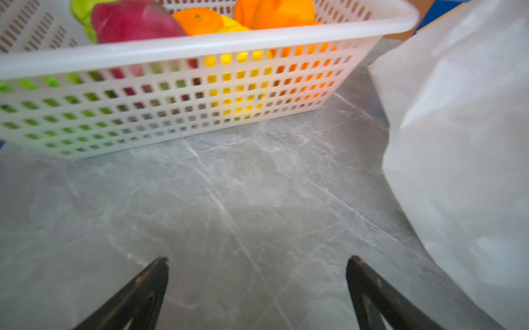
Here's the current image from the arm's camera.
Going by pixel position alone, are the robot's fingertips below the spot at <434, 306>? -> no
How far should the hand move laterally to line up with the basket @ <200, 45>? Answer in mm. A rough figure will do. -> left 30
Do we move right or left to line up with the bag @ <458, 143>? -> right
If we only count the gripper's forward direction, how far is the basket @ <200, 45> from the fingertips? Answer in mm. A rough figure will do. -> 56
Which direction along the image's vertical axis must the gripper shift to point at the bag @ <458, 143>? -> up
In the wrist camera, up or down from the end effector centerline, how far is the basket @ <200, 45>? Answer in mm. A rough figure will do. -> up 95
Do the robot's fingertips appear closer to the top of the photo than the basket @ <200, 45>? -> no
